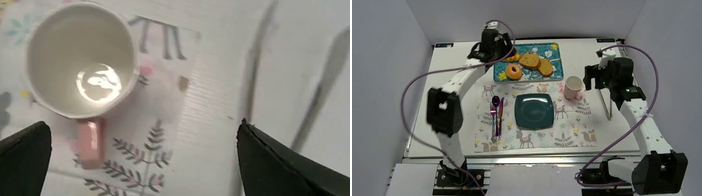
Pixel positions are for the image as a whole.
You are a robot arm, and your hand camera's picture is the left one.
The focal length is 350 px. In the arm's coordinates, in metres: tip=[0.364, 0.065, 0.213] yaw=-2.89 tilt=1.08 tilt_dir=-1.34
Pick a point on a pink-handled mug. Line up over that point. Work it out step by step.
Pink-handled mug: at (83, 61)
Where the gripper would land: (144, 147)
Offset right in the picture: about -0.046 m
Offset up in the picture: about 0.059 m
Picture right, in the arm's axes = (cos(yaw), sin(yaw)) = (cos(-2.89), sin(-2.89)) = (-0.969, -0.249)
Picture up, in the arm's axes = (-sin(yaw), cos(yaw)) = (0.249, -0.969)
Move = offset right * picture right + offset up * picture up = -0.046 * (-0.969, -0.249) + 0.059 * (0.249, -0.969) = (0.059, -0.046) m
New position = tip + move = (0.364, 0.065) + (0.059, -0.046) = (0.423, 0.019) m
Length of the move = sqrt(0.059^2 + (-0.046)^2) = 0.075 m
Lined up before the move (within 0.02 m)? 0.075 >= 0.02, so no
